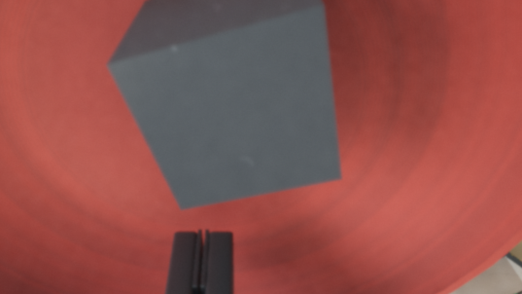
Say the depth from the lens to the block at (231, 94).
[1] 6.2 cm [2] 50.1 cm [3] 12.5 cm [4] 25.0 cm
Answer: 1
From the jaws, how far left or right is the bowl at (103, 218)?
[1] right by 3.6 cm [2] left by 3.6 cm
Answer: 2
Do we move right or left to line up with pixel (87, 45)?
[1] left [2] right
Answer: 1
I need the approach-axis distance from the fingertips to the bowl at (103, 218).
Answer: 1.5 cm
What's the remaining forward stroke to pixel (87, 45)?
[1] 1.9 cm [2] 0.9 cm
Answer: 1
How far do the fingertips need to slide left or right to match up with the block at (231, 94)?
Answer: Right by 0.8 cm
